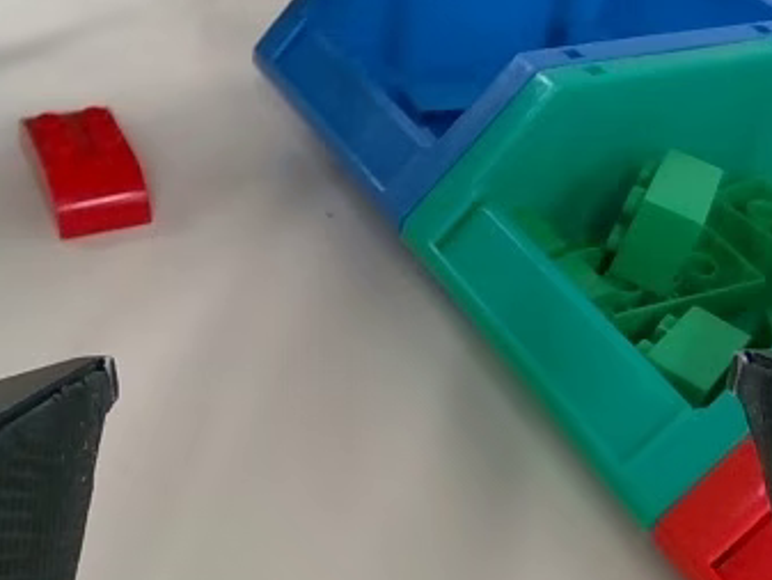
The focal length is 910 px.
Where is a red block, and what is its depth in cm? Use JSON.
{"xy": [88, 168], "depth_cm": 30.9}
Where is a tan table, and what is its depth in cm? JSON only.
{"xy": [237, 516], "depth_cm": 23.1}
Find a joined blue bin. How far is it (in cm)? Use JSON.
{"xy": [525, 5], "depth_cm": 39.1}
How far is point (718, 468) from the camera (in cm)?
20.7
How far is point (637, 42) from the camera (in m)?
0.29
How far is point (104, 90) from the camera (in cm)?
37.7
